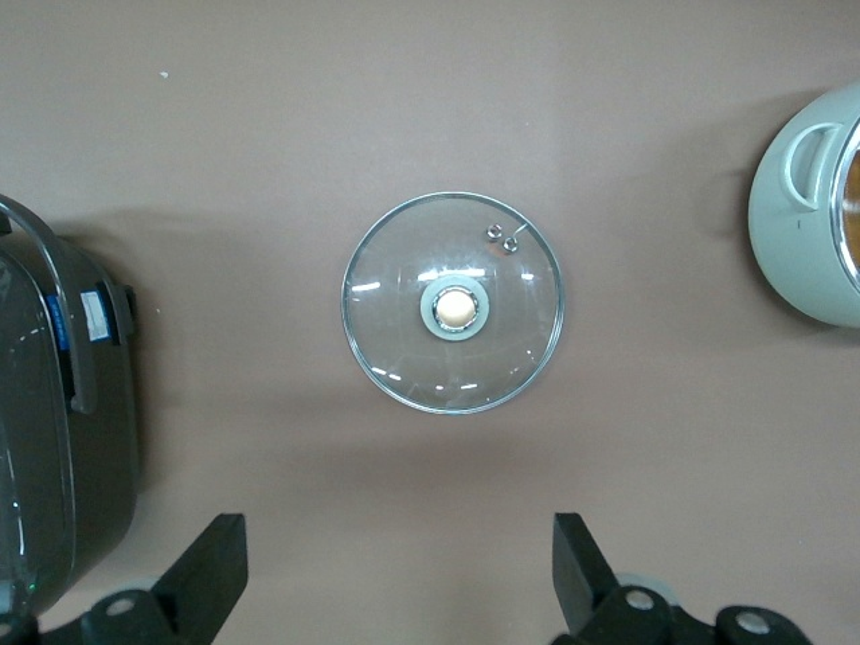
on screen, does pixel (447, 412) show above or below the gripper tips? above
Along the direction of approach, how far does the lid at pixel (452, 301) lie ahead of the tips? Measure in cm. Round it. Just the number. 37
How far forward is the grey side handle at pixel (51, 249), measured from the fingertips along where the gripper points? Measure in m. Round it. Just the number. 0.27
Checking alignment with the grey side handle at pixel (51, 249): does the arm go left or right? left
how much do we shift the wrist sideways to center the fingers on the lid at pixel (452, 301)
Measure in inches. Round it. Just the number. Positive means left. -1
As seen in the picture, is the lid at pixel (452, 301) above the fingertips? yes
